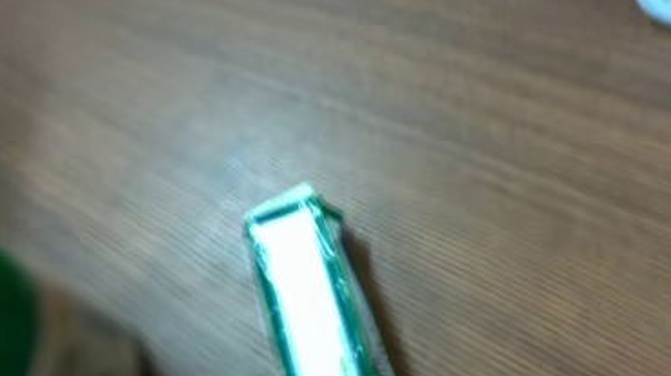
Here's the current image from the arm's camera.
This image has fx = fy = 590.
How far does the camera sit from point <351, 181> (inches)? around 9.2 in
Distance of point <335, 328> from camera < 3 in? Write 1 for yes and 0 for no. 0
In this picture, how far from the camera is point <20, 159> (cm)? around 29.0 cm
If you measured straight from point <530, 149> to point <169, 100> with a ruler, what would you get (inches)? around 6.6 in
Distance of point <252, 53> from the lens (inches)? around 11.3 in
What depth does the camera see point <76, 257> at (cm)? around 25.0 cm
